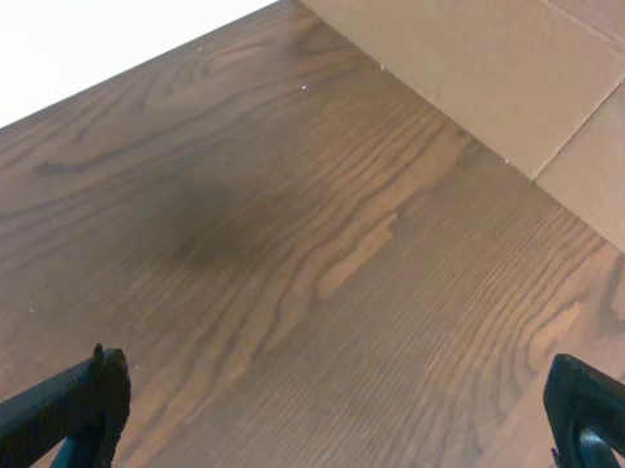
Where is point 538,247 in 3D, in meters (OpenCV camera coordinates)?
(0.238, 0.014, 0.431)

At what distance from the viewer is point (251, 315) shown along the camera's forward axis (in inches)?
14.61

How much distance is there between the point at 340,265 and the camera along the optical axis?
400 millimetres

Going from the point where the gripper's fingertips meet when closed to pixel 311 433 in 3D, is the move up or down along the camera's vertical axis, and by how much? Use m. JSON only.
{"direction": "down", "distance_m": 0.122}

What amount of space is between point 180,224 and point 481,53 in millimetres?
350

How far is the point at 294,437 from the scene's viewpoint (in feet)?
1.07

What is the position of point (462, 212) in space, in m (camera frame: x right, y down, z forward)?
(0.161, -0.023, 0.444)

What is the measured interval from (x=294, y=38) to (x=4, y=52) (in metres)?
0.31

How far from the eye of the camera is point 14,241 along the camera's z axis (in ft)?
1.26

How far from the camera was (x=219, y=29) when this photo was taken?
21.44 inches

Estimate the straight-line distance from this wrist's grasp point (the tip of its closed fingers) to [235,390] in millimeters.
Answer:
270

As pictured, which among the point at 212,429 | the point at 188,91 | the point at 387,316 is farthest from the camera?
the point at 188,91

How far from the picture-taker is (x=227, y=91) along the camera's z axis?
49.4 cm

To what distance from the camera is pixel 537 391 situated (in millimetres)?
359

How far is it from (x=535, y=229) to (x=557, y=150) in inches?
3.39

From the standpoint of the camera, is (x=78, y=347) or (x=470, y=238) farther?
(x=470, y=238)

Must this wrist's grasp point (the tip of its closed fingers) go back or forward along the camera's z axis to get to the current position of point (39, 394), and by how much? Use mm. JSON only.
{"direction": "back", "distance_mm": 21}

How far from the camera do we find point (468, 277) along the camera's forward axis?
406 millimetres

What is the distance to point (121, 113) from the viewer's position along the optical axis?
1.523ft

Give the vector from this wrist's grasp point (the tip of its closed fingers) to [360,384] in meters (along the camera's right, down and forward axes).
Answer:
(0.035, 0.091, 0.256)

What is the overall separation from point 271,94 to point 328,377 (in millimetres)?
326

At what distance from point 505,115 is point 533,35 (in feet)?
0.30

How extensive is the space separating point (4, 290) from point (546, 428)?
0.47 m

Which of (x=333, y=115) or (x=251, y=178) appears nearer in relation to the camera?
(x=251, y=178)

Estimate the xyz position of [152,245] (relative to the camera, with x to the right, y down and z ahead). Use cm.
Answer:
(-14.5, 1.0, 39.4)

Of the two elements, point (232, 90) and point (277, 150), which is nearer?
point (277, 150)

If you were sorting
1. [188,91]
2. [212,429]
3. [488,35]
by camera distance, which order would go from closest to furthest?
[212,429], [488,35], [188,91]
